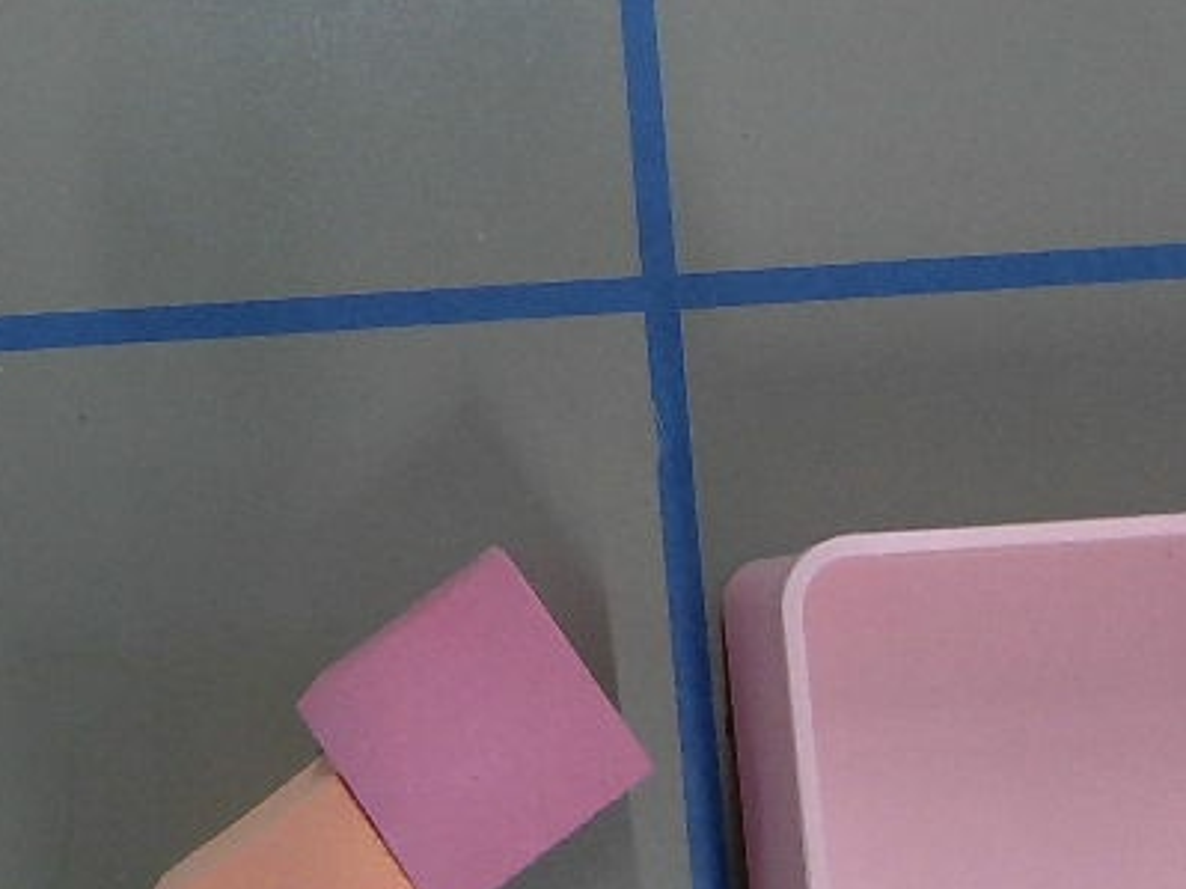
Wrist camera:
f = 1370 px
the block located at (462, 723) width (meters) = 0.06
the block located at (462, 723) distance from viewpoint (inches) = 12
